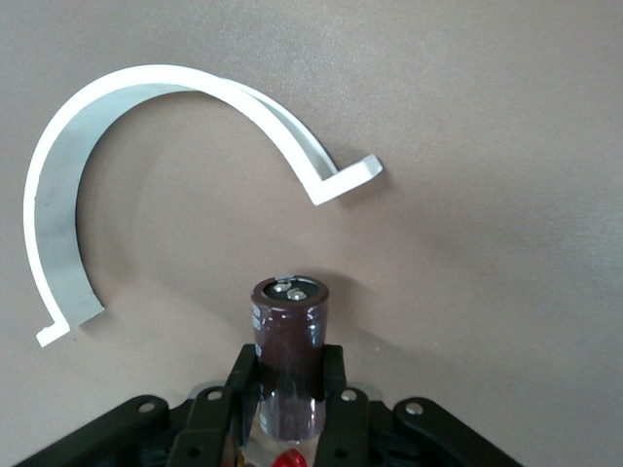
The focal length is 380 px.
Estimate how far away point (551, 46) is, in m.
0.136
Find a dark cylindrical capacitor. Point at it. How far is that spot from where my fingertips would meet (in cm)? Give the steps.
Where the fingertips would meet: at (290, 380), depth ≈ 16.4 cm
Dark cylindrical capacitor: at (290, 308), depth ≈ 14.1 cm
Forward = object depth − fingertip depth = 14.1 − 16.4 = -2.3 cm
Right of the fingertips ≈ 0.1 cm
Down from the fingertips ≈ -3.6 cm
Distance = √(forward² + right² + down²) = √((-2.3)² + 0.1² + (-3.6)²) = 4.3 cm
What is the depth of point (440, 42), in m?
0.144
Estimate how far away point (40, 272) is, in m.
0.188
